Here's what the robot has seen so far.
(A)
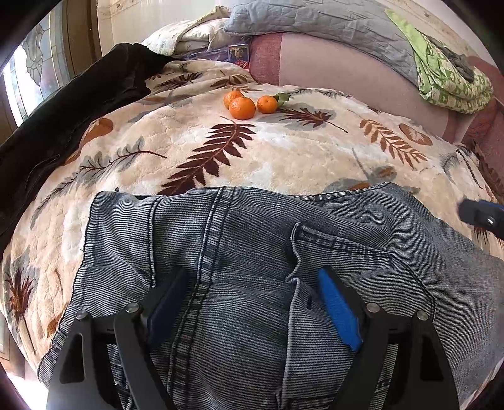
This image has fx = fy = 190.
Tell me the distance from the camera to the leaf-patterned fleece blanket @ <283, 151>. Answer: 8in
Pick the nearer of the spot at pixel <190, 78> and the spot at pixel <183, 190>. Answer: the spot at pixel <183, 190>
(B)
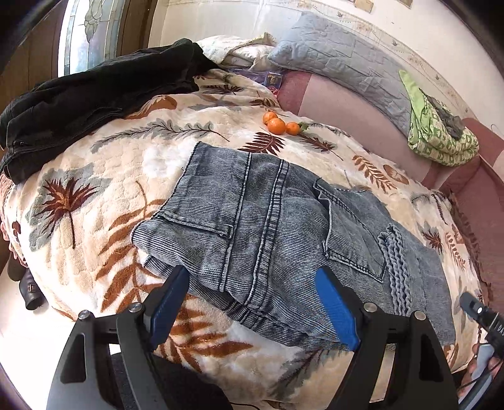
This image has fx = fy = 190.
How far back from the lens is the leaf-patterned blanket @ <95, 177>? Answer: 7in
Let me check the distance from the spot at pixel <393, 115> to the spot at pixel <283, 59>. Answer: 18in
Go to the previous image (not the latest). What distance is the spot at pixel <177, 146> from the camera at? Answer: 8in
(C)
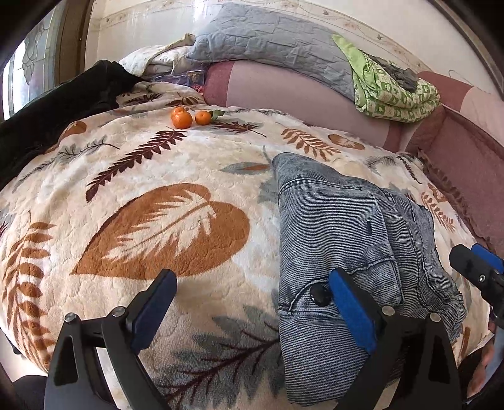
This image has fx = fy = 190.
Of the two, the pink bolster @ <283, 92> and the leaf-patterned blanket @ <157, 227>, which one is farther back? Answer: the pink bolster
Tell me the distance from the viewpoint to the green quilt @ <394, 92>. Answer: 16in
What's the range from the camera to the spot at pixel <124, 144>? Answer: 10in
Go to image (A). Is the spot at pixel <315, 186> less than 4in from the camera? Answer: no
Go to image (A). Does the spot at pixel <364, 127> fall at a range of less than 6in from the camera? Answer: no
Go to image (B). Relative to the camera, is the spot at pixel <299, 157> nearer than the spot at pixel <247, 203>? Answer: no
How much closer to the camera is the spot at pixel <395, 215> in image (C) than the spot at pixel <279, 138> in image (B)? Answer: 9in
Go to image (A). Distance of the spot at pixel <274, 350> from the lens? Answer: 3in
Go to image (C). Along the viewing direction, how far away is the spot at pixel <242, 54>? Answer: 19in
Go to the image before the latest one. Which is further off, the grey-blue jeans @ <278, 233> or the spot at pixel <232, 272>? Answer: the grey-blue jeans @ <278, 233>
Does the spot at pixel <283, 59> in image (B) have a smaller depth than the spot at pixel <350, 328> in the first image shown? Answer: no
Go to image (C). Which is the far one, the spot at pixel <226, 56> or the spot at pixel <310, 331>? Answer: the spot at pixel <226, 56>
